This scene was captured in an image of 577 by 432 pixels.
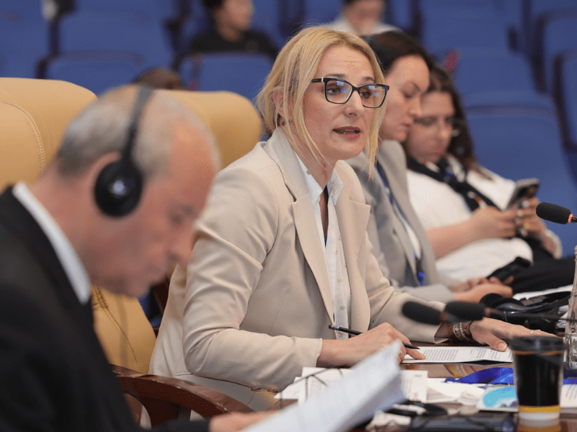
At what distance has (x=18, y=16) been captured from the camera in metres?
9.28

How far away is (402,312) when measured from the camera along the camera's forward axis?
8.99ft

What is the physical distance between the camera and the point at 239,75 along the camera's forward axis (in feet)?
28.2

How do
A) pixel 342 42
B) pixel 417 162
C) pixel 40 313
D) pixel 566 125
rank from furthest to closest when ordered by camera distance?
pixel 566 125
pixel 417 162
pixel 342 42
pixel 40 313

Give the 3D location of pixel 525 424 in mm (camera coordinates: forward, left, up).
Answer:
(2258, -348, -306)

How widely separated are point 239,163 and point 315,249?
260mm

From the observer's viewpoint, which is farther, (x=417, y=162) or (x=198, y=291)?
(x=417, y=162)

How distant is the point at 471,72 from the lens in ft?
29.6

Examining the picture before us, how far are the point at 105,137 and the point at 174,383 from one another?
1.38m

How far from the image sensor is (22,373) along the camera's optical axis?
1.59m

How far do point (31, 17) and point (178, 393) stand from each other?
22.0 ft

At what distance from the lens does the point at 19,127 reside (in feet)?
9.78

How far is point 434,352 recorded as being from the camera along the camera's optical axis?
3.24 m

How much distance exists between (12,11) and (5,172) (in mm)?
6666

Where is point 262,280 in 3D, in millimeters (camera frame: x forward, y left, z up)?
(3326, 57, -140)

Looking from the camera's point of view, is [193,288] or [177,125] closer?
[177,125]

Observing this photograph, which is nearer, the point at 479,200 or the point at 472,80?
the point at 479,200

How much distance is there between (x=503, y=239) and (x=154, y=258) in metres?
3.95

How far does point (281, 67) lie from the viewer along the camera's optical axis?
3686 millimetres

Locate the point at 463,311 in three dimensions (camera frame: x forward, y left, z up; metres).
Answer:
(2.50, -0.29, -0.16)

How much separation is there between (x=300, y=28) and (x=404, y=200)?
1210 millimetres

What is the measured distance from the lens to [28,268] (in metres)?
1.74

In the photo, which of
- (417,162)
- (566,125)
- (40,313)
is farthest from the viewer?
(566,125)
